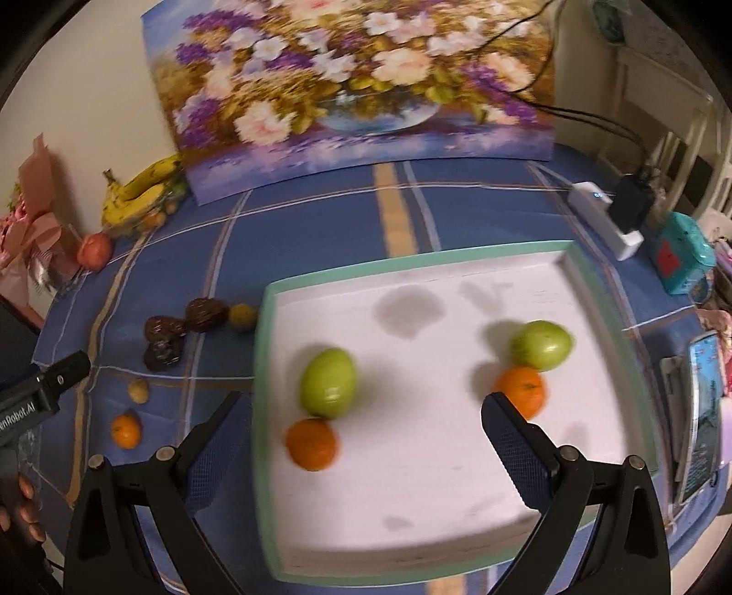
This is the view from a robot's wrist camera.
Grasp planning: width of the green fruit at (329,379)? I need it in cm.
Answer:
approximately 3.5 cm
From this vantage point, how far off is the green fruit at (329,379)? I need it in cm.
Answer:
approximately 17.1 cm
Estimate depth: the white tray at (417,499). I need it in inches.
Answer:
approximately 6.1 in
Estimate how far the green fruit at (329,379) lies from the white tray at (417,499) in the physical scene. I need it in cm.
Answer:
approximately 10.1 cm
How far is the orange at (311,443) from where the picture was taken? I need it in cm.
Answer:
approximately 15.7 cm
